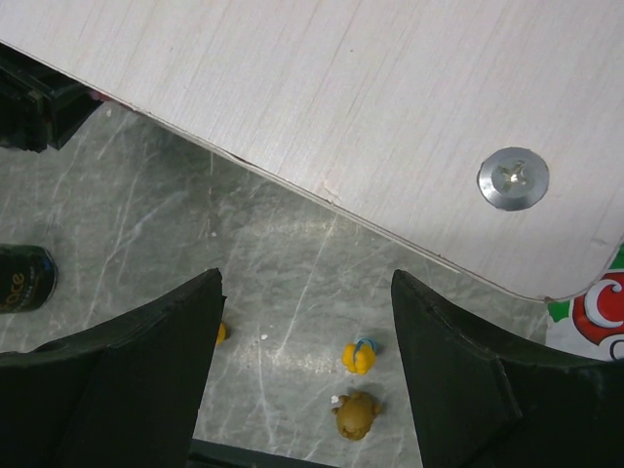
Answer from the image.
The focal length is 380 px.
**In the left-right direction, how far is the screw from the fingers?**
Right: 1.6 in.

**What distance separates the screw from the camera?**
2.7 in.

